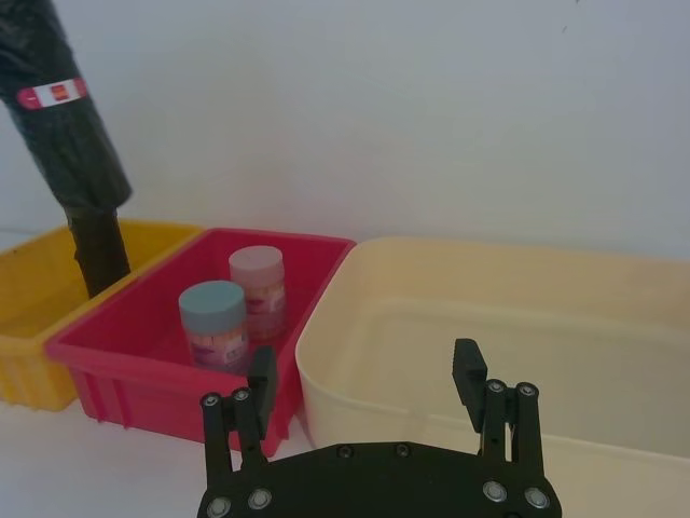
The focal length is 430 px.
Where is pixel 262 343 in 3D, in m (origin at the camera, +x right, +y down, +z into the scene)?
(-0.078, 0.078, 0.393)

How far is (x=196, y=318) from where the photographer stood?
305 millimetres

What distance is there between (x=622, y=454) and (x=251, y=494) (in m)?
0.19

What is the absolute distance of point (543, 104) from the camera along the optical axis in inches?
16.27

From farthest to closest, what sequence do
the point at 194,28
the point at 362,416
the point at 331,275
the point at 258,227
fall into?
the point at 258,227 → the point at 194,28 → the point at 331,275 → the point at 362,416

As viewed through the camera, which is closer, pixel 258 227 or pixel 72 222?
pixel 72 222

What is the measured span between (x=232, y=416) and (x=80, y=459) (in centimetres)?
22.4

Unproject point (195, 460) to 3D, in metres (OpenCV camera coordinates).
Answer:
(-0.105, 0.139, 0.292)

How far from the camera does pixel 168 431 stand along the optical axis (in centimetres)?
30.4

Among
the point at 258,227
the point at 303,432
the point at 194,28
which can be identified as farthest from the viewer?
the point at 258,227

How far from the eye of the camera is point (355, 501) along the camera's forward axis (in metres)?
0.10

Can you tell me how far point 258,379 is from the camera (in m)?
0.15

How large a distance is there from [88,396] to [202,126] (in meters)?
0.33

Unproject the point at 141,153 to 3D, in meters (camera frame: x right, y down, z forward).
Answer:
(-0.263, -0.135, 0.540)

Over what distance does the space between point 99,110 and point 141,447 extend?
0.42 m

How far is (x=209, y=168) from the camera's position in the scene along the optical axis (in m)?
0.53

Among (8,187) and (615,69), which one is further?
(8,187)

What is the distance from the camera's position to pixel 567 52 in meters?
0.39

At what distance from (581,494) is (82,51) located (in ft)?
2.09

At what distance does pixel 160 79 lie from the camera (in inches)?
19.41

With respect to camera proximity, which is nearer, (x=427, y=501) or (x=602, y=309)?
(x=427, y=501)

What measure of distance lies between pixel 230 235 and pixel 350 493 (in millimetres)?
407

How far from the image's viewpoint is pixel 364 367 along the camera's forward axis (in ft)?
1.23
